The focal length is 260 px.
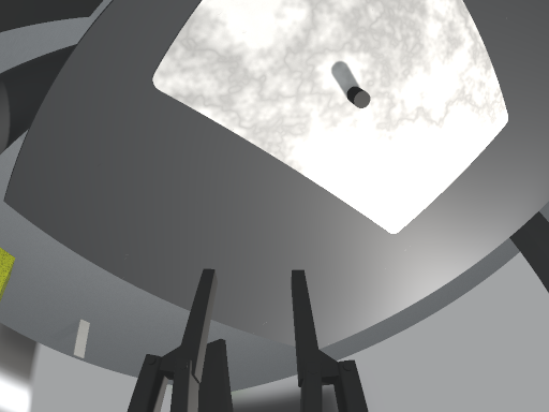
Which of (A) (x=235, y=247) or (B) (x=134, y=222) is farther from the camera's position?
(A) (x=235, y=247)

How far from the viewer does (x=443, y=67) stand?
0.20 metres

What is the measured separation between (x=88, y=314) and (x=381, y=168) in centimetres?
261.5

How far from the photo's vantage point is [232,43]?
167 mm

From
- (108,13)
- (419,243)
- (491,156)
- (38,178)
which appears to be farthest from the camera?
(419,243)

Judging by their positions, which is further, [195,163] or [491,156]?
[491,156]

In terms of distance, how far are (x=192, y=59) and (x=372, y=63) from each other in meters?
0.15

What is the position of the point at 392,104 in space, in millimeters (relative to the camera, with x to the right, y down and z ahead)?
(115, -98, 221)

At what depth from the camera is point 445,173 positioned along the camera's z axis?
0.29 metres

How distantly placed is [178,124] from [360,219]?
0.24 meters

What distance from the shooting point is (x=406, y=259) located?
0.42m

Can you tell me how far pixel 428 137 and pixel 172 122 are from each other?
0.27m

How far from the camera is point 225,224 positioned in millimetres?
288

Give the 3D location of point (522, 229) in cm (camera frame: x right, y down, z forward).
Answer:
(180.4, 16.8, 127.2)

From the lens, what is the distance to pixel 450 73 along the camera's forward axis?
0.20 meters

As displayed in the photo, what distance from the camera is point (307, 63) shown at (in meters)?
0.19

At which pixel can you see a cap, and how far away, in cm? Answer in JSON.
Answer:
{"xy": [358, 97], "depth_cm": 19.6}

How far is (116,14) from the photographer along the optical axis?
5.14 inches
